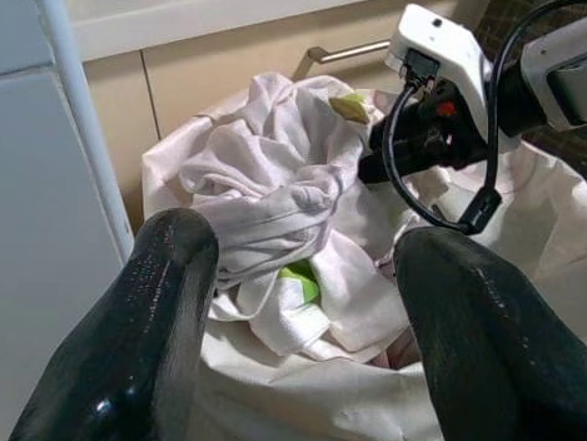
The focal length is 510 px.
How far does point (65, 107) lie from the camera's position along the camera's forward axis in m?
0.242

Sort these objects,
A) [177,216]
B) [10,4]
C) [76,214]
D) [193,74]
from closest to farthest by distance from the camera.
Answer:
[177,216]
[10,4]
[76,214]
[193,74]

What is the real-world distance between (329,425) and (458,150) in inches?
7.55

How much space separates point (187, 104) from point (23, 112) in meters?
0.309

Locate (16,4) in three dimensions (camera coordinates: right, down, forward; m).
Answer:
(-0.118, -0.092, 0.204)

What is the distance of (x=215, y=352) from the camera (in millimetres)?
313

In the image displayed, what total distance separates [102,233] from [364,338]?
7.12 inches

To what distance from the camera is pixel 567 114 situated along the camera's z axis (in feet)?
1.021

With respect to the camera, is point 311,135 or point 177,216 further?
point 311,135

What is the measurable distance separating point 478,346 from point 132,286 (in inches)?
1.89

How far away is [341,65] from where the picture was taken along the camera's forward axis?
0.614m

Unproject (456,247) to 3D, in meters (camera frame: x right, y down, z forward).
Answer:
(0.027, 0.004, 0.088)

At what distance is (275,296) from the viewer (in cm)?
31.5

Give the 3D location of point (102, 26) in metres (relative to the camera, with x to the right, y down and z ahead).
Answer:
(-0.172, -0.173, 0.436)

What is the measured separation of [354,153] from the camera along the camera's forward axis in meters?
0.366

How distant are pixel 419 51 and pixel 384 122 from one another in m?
0.060

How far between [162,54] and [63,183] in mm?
259

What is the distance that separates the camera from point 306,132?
39.2 centimetres

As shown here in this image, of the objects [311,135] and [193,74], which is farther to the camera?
[193,74]

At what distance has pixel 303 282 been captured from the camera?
33.1cm

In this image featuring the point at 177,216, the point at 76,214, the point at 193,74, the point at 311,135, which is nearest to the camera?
the point at 177,216

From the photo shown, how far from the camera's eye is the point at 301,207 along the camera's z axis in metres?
0.317

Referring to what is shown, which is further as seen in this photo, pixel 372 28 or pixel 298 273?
pixel 372 28
